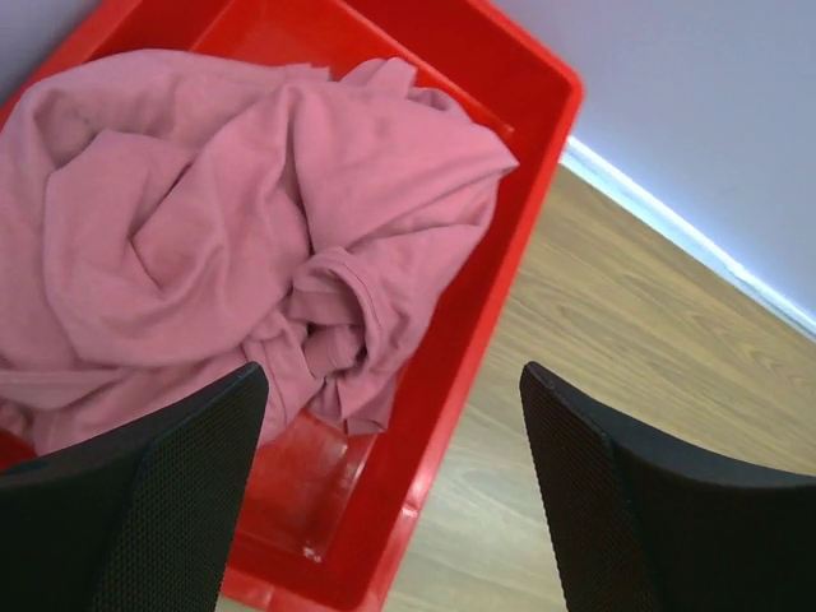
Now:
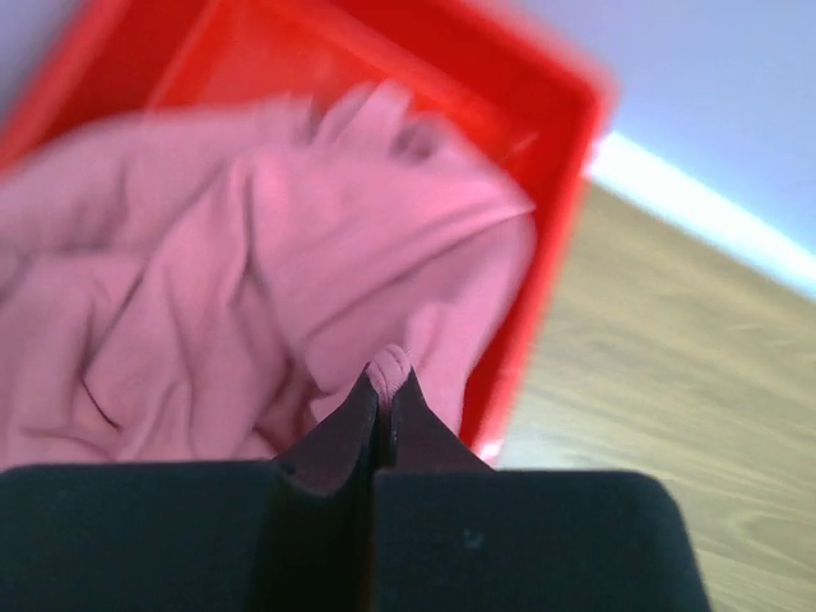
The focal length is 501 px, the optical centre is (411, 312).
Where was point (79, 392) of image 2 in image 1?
[129, 247]
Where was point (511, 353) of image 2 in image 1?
[497, 283]
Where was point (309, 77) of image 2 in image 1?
[326, 53]
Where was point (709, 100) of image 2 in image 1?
[660, 105]
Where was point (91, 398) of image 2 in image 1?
[137, 256]
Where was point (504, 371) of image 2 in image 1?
[491, 297]
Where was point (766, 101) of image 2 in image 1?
[705, 107]
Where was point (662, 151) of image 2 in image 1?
[621, 153]
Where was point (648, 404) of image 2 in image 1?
[609, 369]
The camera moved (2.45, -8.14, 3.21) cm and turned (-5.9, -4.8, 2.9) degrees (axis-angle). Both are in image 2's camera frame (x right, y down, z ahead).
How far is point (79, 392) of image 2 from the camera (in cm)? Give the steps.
Same point in image 1: (129, 247)
Lens distortion: small
With the camera's turn undone = (129, 247) rotated by (5.9, 4.8, -2.9) degrees = (174, 211)
Disparity in y = 211 - 392 = -181 px
Pixels from centre = 211 - 312 = -101 px
Depth = (focal length * move down - pixels from centre * move ahead) / disparity = (501 * (-8.14) - (-101) * 3.21) / (-181) = (-4078.14 - (-324.21)) / (-181) = -3753.93 / (-181) = 20.7 cm
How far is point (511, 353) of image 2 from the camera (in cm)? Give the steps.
Same point in image 1: (497, 283)
Lens distortion: small
With the camera's turn undone = (497, 283) rotated by (5.9, 4.8, -2.9) degrees = (539, 224)
Disparity in y = 224 - 353 = -129 px
Pixels from centre = 224 - 312 = -88 px
Depth = (focal length * move down - pixels from centre * move ahead) / disparity = (501 * (-8.14) - (-88) * 3.21) / (-129) = (-4078.14 - (-282.48)) / (-129) = -3795.66 / (-129) = 29.4 cm
